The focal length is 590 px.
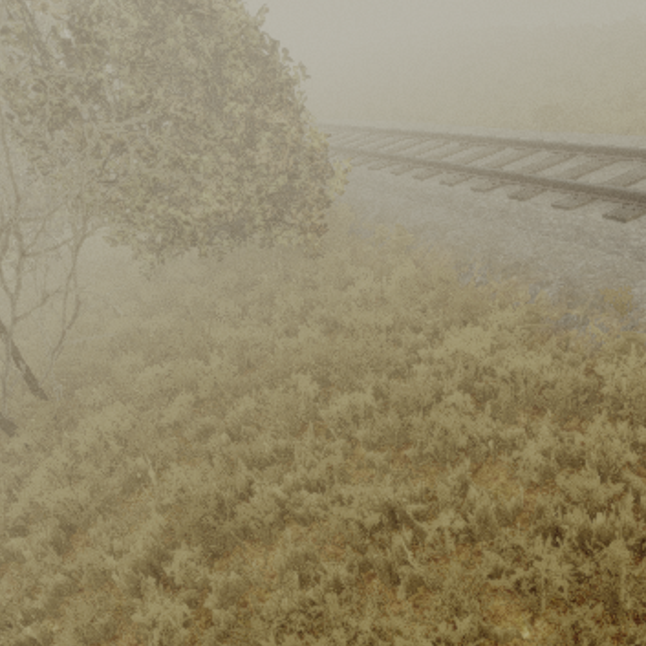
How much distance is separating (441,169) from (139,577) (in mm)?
9880

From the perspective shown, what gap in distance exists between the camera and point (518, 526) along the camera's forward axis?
14.9 ft

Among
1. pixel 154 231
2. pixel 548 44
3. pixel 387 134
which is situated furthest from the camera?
pixel 548 44

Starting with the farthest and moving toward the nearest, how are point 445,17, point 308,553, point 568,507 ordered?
point 445,17, point 308,553, point 568,507

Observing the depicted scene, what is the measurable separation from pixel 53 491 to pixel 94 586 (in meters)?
1.48

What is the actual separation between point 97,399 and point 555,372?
5.99 m

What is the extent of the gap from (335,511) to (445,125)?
14886 mm

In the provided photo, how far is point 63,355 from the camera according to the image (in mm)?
9664

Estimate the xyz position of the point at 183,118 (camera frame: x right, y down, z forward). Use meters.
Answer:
(-1.97, -2.85, 8.61)

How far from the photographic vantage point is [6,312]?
1311cm

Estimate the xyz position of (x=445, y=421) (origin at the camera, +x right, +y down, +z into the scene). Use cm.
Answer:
(114, 94, 538)

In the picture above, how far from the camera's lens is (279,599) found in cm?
444

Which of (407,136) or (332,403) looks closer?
(332,403)

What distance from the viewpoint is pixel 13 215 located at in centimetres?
657

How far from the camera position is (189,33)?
920 cm

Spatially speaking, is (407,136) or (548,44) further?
(548,44)

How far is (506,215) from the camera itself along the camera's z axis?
9.48 metres

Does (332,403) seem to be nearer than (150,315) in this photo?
Yes

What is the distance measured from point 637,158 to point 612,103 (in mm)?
6458

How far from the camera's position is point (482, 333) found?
21.4 feet

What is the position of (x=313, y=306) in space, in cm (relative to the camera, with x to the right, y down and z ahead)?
(-15, -22, 943)
